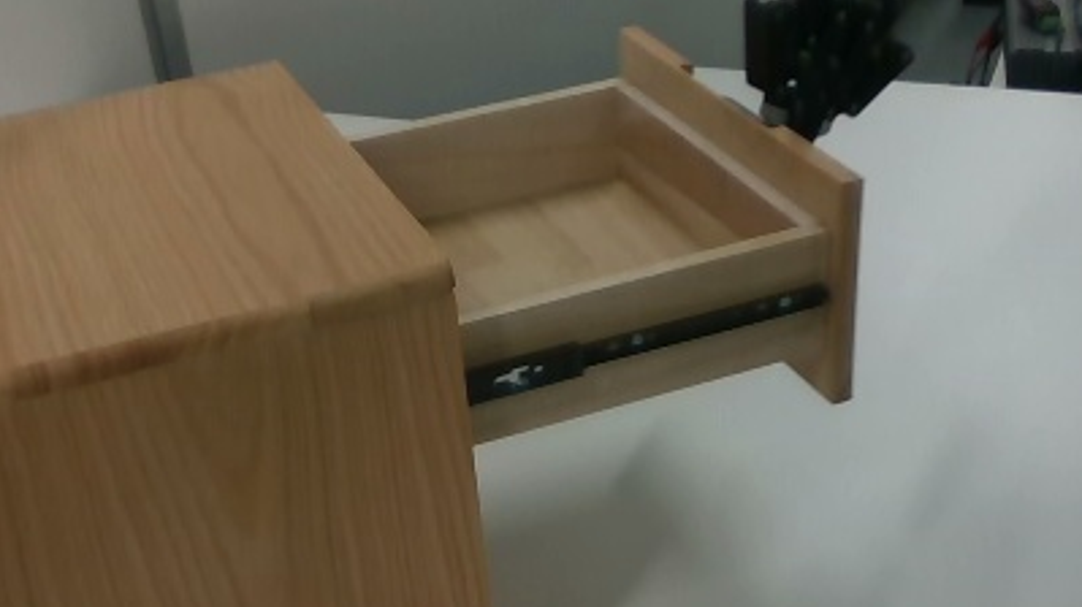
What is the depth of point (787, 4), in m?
1.019
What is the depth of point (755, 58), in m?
1.043
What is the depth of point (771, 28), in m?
1.013
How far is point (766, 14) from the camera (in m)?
1.011
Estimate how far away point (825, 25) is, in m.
1.030
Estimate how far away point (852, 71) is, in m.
1.057
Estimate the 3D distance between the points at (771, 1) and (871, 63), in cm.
10.6
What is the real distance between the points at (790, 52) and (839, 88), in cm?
4.0
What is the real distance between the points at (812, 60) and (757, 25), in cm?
4.2
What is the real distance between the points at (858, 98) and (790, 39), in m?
0.061
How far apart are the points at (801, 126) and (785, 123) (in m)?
0.024
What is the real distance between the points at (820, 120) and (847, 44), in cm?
5.0
